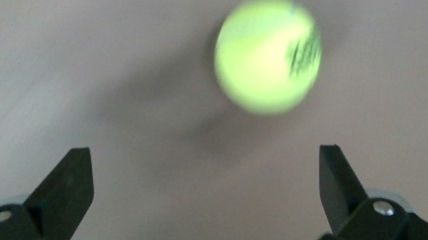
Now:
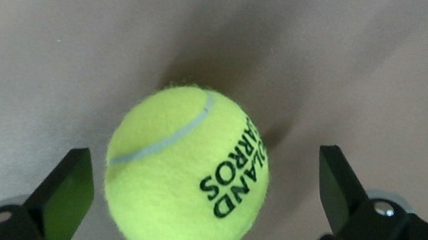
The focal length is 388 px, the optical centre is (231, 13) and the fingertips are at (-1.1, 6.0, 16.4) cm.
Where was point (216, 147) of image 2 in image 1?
[295, 37]
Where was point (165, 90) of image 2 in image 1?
out of view
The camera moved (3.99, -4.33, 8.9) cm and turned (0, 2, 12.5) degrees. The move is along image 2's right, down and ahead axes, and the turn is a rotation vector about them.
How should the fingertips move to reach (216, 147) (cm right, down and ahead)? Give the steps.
In image 1: (295, 37)
Lens distortion: small
Corrected for the turn = (295, 37) rotated by (0, -2, -12.5) degrees = (285, 24)
Disparity in y = 24 − 147 = -123 px
Pixels from centre = 24 − 13 = 11 px
Depth = (focal length × move down − pixels from centre × move ahead) / disparity = (388 × (-4.33) − 11 × 8.9) / (-123) = (-1680.04 − 97.9) / (-123) = -1777.94 / (-123) = 14.5 cm
Right of the camera = (x − centre x) × depth / focal length = (216 − 231) × 14.5 / 388 = -0.6 cm
Down from the camera = (y − centre y) × depth / focal length = (147 − 13) × 14.5 / 388 = 5.0 cm
Offset = (right, down, depth) − fingertips = (-0.6, 5.0, 14.5) − (-1.1, 6.0, 16.4) = (0.5, -1.0, -1.9) cm
Between the fingers? maybe
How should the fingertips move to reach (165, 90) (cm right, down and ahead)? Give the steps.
In image 1: out of view, so can't triangulate
Depth ≈ 17.8 cm
Right of the camera = (x − centre x) × depth / focal length = (165 − 231) × 17.8 / 388 = -3.0 cm
Down from the camera = (y − centre y) × depth / focal length = (90 − 13) × 17.8 / 388 = 3.5 cm
Offset = (right, down, depth) − fingertips = (-3.0, 3.5, 17.8) − (-1.1, 6.0, 16.4) = (-1.9, -2.5, 1.4) cm
Between the fingers? no
